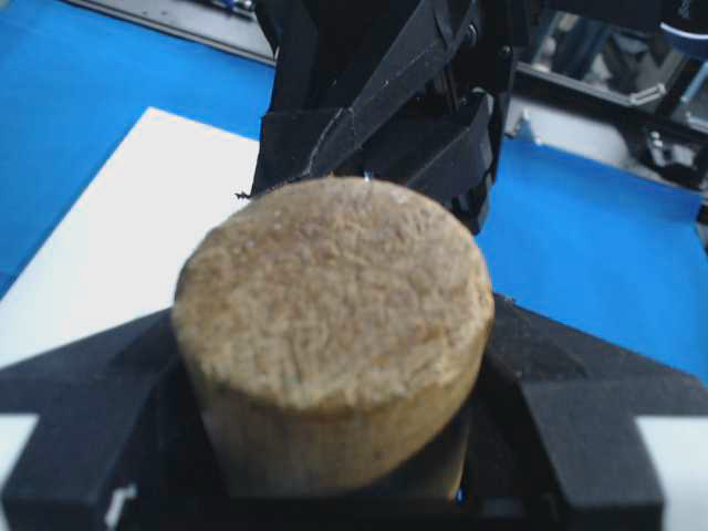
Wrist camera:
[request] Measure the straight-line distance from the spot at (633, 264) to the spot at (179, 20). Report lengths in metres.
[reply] I get 0.496m.
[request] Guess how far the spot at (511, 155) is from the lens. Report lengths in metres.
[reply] The camera is 0.684m from the spot at (511, 155).
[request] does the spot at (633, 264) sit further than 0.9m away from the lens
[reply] No
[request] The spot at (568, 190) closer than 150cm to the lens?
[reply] Yes
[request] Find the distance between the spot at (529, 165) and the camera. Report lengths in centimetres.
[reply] Close to 67.8cm.
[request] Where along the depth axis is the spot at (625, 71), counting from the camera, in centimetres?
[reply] Roughly 303.3cm from the viewpoint.
